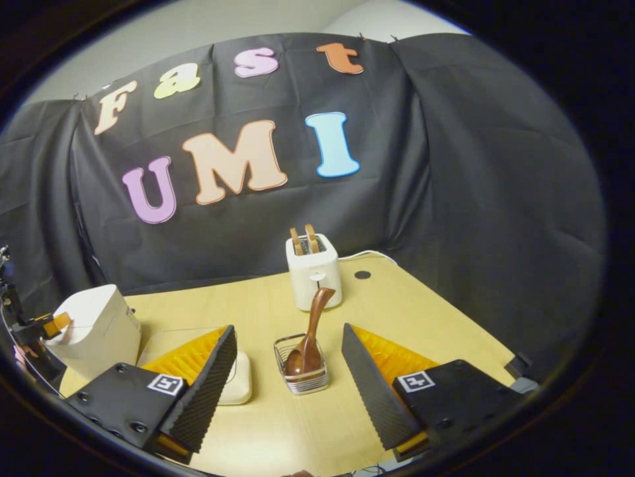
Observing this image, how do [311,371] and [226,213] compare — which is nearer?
[311,371]

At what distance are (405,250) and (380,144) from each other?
0.520m

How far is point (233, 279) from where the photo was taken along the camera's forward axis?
84.6cm

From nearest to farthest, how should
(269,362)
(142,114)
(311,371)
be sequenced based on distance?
(311,371)
(269,362)
(142,114)

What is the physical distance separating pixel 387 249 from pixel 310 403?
2.395ft

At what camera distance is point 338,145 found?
772mm

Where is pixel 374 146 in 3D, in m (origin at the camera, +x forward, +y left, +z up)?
(0.776, -0.244, 0.421)

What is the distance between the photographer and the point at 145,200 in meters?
0.672

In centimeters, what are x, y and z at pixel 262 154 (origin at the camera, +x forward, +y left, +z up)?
(73.1, 19.7, 36.2)

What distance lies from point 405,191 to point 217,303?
2.782ft

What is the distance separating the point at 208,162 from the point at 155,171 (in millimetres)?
247

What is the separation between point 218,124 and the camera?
2.145ft

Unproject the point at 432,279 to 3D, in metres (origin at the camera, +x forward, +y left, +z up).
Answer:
(0.925, -0.577, -0.219)

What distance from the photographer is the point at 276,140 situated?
2.397 ft

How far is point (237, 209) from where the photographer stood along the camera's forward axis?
2.537ft

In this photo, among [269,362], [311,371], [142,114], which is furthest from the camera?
[142,114]

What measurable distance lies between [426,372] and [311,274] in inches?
17.23

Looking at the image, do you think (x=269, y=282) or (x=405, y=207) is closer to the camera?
(x=269, y=282)

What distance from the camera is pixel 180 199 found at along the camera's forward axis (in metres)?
0.708

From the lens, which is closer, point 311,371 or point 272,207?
point 311,371

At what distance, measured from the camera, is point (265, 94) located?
2.185ft

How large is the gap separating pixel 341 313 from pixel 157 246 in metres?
0.817

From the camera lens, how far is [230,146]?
0.693m
